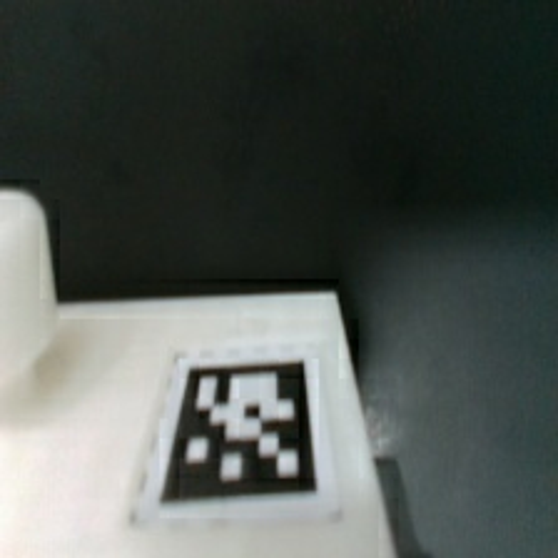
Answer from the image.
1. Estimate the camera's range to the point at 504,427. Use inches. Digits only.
3.7
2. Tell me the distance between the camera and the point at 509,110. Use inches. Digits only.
3.1
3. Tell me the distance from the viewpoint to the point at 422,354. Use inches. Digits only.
3.5
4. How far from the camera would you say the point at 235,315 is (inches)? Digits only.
3.2
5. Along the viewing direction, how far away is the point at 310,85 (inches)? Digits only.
3.0
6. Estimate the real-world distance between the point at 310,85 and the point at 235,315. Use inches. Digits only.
1.2
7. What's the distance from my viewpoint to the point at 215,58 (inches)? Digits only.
3.0
